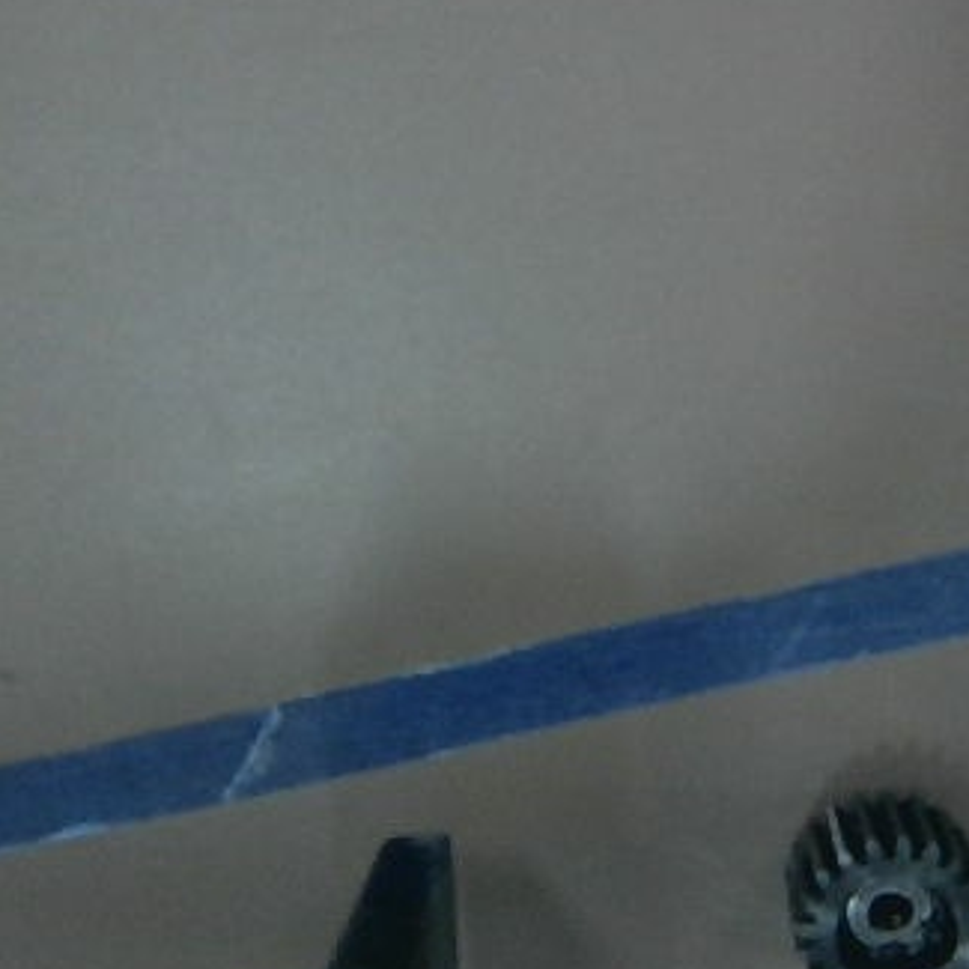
**The small dark bearing gear at <889, 907> is how far from the camera? Use inches. Round it.**
Roughly 6 inches from the viewpoint.

**Which way should I jog the tool to line it up with the small dark bearing gear at <889, 907>, left or right?**
Hmm, right.

